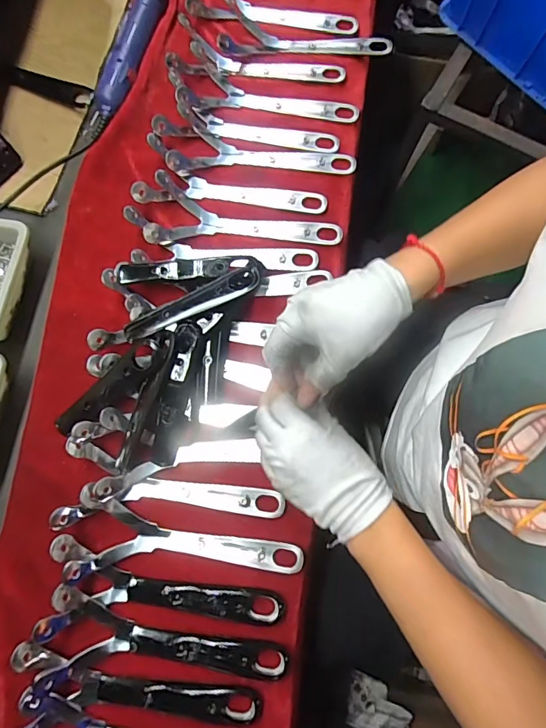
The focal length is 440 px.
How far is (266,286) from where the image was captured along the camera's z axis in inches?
19.51

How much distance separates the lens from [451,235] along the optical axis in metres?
0.36

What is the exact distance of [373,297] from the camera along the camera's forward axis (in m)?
0.33

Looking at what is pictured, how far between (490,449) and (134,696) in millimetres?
397

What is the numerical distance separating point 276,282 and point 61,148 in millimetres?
333

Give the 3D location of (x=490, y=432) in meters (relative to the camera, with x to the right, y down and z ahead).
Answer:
(0.127, 0.040, 0.266)

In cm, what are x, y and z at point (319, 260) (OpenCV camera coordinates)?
(5.3, -11.9, 49.7)

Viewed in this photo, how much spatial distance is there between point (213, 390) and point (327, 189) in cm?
27.4

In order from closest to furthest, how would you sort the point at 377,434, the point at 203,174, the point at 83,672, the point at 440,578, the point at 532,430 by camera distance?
the point at 532,430 < the point at 440,578 < the point at 83,672 < the point at 203,174 < the point at 377,434

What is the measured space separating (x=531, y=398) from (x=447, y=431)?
0.11m

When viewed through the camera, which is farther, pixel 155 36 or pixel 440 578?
pixel 155 36

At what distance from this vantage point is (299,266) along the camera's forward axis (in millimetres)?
496

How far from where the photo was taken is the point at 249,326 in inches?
19.27

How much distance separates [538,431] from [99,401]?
38.9cm

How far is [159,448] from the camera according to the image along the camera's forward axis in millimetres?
461

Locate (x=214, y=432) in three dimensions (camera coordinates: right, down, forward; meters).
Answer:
(-0.062, 0.071, 0.466)

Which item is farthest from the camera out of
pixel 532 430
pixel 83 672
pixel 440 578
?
pixel 83 672

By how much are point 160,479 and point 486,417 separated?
32.1cm

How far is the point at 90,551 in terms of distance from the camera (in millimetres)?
437

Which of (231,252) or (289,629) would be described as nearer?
(289,629)

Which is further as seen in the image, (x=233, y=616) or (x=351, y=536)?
(x=233, y=616)

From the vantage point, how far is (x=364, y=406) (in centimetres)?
70.0

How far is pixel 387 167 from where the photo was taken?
120.6 centimetres
